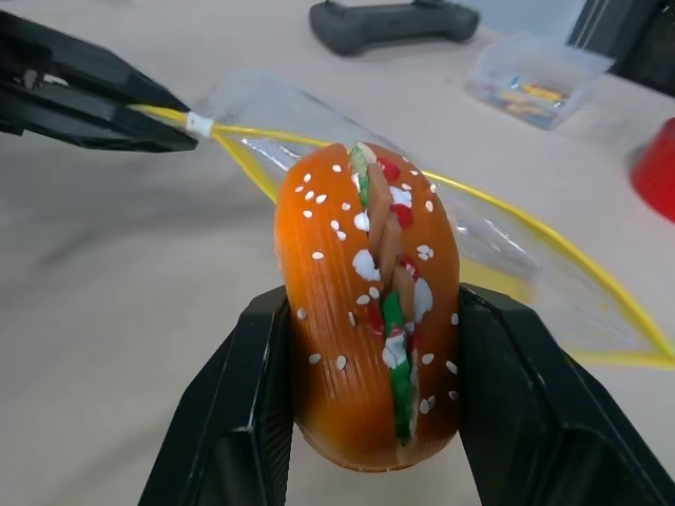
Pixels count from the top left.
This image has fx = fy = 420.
1. Please determine how far apart pixel x=286, y=266 and pixel x=450, y=270 are. Use centimetres. Just the number.
3.1
2. What's the distance from my viewpoint to pixel x=286, y=266? Use centimetres. Just the number.
8.0
3. Give me the depth of pixel x=496, y=111. Use centimetres. Just the number.
40.2
4. How far would I have to move to get from pixel x=336, y=237 to pixel x=496, y=111 in a straight line? Use centimetres. Just the number.
38.9
